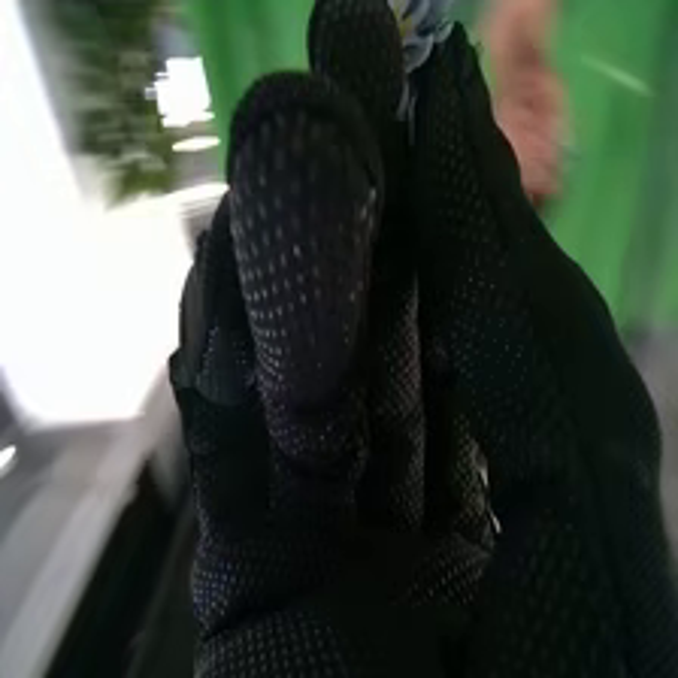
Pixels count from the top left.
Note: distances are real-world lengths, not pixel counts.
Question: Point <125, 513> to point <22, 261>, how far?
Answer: 3.7 feet

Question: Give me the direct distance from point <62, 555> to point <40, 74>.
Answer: 5.2 feet

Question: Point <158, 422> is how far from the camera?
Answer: 9.4 feet

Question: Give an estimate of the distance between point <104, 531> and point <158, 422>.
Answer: 2.3 feet

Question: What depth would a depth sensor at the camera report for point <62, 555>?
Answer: 6.8 feet

